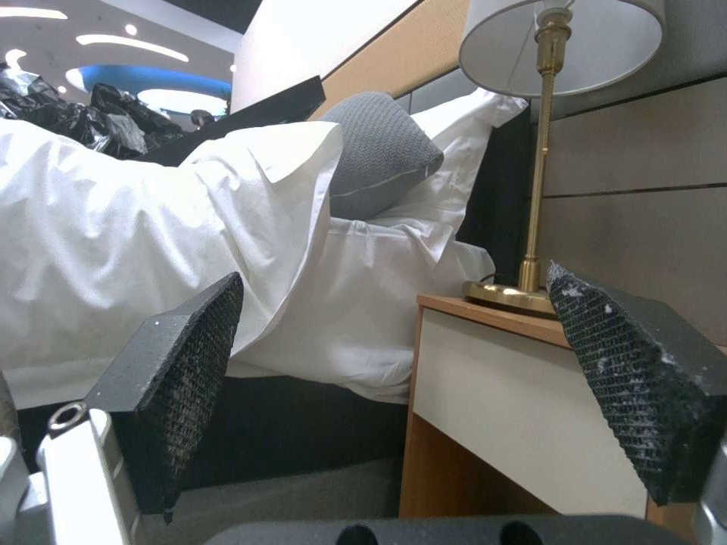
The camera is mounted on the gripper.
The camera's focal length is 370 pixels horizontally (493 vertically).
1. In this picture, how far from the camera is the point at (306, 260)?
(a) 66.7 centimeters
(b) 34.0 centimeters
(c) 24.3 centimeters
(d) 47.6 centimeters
(d)
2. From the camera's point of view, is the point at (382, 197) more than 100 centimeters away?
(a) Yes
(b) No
(b)
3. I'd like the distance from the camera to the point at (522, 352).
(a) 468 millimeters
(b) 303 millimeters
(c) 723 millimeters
(a)
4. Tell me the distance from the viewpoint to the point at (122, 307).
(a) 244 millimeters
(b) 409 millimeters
(b)
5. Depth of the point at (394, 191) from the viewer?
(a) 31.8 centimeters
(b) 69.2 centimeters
(b)
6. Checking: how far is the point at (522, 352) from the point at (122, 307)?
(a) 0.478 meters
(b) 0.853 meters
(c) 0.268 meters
(a)
